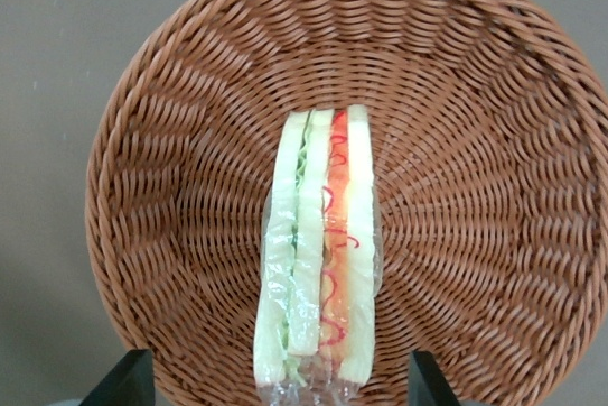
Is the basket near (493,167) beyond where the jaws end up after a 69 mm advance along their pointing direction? Yep
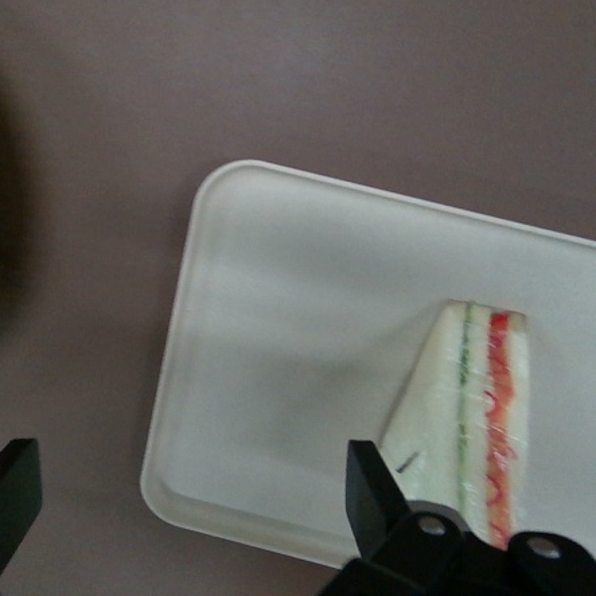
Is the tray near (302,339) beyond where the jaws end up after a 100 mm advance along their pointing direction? Yep
